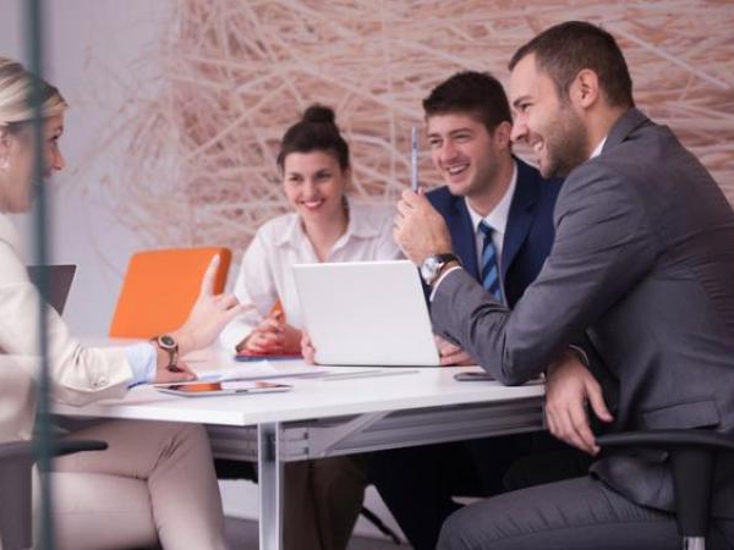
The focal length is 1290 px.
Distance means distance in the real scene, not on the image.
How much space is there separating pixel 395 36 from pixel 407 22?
0.08 meters

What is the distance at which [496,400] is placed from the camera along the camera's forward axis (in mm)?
2381

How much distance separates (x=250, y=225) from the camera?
5618 millimetres

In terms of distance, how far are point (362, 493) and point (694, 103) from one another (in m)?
1.83

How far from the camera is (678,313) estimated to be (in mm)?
2240

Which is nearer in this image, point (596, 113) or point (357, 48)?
point (596, 113)

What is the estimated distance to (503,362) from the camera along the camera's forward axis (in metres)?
2.37

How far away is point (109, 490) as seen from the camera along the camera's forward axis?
2.06 m

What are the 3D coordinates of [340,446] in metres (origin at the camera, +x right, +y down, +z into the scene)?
(-0.04, 0.29, 2.16)

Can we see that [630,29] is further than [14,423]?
Yes

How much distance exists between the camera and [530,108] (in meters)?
2.62

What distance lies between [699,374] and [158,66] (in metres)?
4.12

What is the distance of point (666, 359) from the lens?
7.28ft

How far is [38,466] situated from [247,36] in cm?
499

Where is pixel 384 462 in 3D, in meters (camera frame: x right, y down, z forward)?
(0.05, 0.49, 3.34)

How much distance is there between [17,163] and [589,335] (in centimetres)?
178

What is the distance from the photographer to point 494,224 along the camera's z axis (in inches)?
138

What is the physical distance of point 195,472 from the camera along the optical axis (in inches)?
91.1

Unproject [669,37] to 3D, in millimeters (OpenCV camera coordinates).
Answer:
(999, -786, 4320)

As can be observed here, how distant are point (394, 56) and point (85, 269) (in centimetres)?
417

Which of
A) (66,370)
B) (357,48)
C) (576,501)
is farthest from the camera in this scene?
(357,48)

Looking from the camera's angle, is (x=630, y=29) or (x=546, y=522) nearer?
(x=546, y=522)

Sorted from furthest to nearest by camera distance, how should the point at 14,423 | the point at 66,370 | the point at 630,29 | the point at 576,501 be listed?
the point at 630,29
the point at 576,501
the point at 66,370
the point at 14,423
